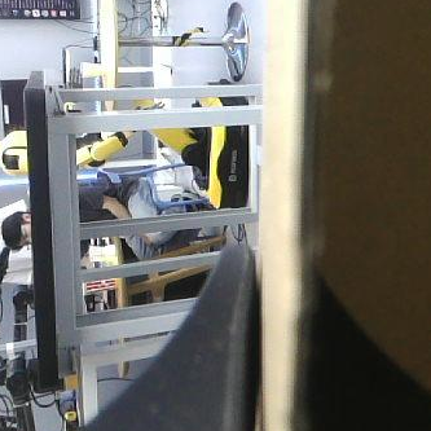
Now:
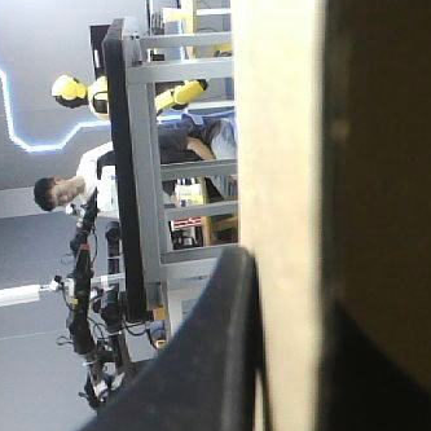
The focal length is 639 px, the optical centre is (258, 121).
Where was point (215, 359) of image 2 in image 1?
on the gripper
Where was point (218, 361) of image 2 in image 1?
on the gripper
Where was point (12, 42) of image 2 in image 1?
out of view
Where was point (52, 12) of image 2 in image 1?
out of view
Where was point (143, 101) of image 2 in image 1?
[64, 153]
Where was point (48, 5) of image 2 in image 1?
out of view
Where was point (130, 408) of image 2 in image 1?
on the gripper
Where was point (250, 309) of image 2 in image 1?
on the gripper
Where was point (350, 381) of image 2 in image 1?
on the gripper
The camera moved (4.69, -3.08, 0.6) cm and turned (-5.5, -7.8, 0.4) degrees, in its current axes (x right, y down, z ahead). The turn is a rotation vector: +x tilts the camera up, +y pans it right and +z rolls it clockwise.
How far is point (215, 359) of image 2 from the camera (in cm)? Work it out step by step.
In image 1: it moves with the camera, so can't triangulate
Depth: about 7.9 cm
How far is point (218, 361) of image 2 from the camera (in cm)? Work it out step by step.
In image 1: it moves with the camera, so can't triangulate
Depth: about 7.8 cm
